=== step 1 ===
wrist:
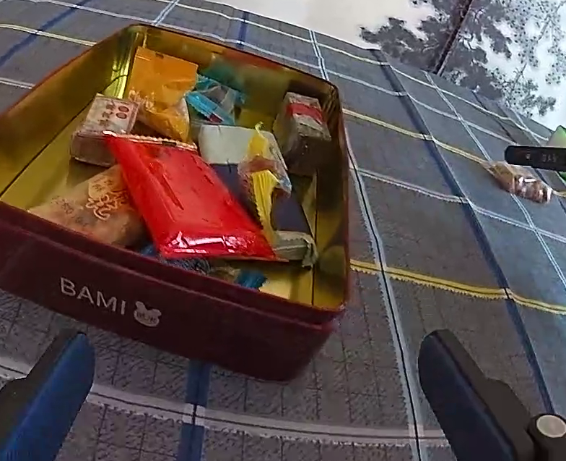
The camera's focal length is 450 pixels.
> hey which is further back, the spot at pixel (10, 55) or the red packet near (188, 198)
the spot at pixel (10, 55)
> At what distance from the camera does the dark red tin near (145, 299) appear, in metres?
approx. 0.162 metres
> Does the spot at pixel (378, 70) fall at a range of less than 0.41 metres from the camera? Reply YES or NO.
NO
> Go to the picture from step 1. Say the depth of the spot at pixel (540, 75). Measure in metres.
approx. 0.871 metres
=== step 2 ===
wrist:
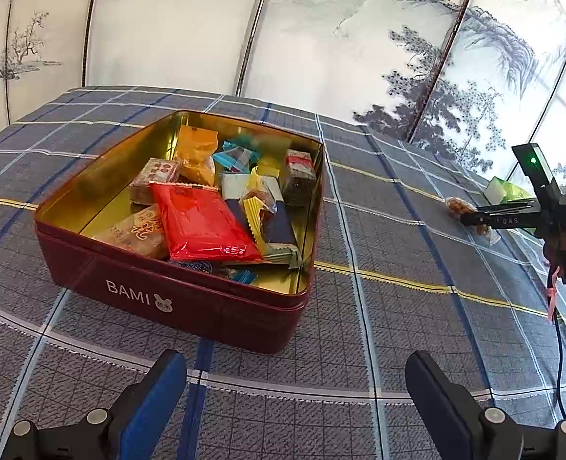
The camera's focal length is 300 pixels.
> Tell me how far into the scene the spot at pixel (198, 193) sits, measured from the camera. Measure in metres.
approx. 0.228 metres
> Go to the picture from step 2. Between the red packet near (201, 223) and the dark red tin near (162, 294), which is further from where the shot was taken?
the red packet
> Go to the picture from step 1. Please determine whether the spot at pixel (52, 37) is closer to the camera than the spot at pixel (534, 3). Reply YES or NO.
YES
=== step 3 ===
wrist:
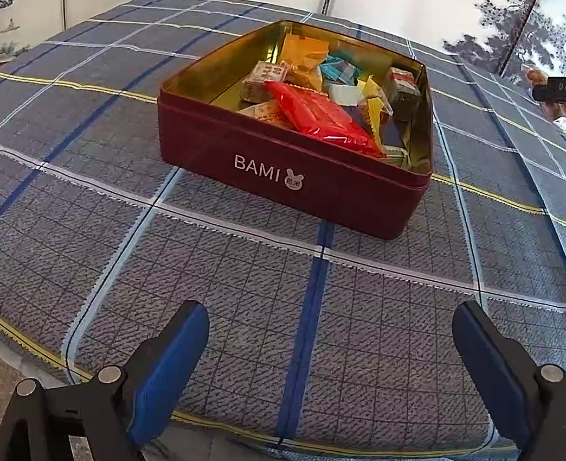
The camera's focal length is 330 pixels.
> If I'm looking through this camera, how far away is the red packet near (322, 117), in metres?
approx. 0.213 metres
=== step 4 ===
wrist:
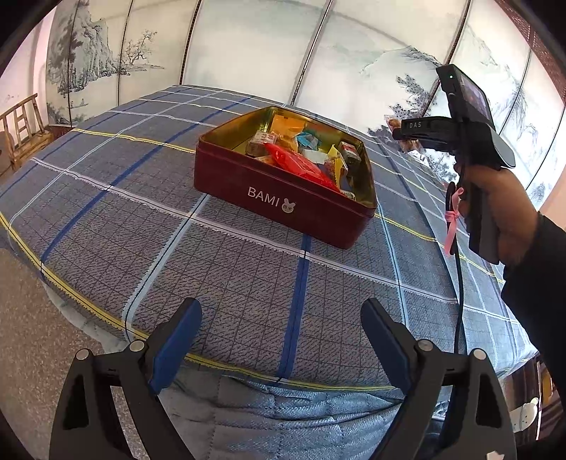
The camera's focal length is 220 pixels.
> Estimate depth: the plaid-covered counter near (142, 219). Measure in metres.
approx. 0.158 metres
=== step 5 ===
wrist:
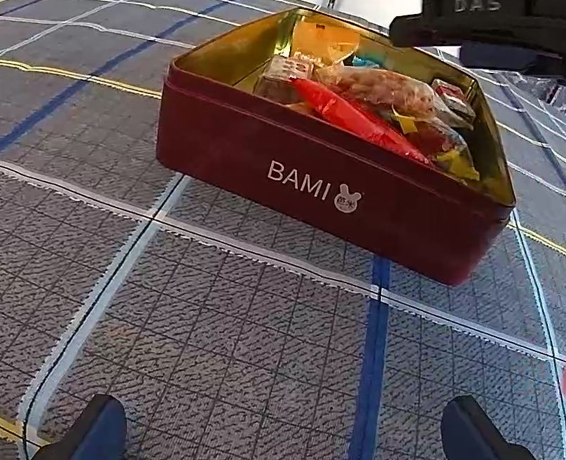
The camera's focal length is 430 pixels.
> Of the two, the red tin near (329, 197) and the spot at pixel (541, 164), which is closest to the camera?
the red tin near (329, 197)
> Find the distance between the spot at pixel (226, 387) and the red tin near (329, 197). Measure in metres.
approx. 0.099 metres
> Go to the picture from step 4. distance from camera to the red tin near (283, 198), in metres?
approx. 0.185 metres
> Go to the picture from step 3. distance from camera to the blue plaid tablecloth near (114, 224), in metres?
approx. 0.177 metres
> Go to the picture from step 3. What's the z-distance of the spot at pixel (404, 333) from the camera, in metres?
approx. 0.159 metres
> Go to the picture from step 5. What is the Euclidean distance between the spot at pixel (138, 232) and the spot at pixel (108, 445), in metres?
approx. 0.103 metres
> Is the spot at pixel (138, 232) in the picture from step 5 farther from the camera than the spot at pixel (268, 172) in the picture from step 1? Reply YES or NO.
NO
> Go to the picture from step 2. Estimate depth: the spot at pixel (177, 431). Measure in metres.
approx. 0.115 metres
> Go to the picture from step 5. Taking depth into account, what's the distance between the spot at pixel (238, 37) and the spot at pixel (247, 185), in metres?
approx. 0.119 metres
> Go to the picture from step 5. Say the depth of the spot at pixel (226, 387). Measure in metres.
approx. 0.134 metres
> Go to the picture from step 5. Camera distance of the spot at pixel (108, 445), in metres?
approx. 0.087 metres
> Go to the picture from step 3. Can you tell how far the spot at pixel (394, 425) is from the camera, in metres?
approx. 0.126 metres
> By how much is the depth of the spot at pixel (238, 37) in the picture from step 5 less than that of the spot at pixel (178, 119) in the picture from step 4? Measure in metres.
0.060 metres
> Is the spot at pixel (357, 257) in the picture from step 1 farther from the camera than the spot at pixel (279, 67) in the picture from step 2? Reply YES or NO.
NO
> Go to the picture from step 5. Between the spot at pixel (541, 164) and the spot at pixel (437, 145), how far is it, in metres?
approx. 0.237 metres
